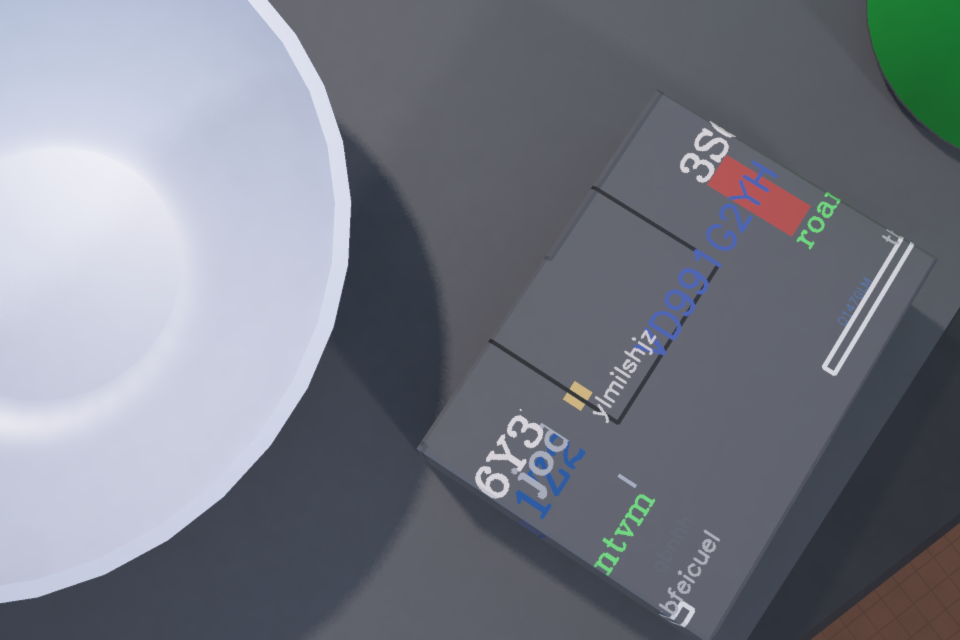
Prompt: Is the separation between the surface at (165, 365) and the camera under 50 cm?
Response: yes

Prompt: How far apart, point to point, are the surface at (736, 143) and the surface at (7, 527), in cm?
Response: 16 cm

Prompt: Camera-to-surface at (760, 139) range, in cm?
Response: 25 cm

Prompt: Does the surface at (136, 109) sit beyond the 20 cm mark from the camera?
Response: yes

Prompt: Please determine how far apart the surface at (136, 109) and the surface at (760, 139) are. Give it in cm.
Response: 14 cm

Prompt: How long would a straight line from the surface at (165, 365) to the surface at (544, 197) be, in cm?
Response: 9 cm

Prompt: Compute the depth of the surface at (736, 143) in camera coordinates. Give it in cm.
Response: 22 cm

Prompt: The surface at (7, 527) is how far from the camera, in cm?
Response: 21 cm

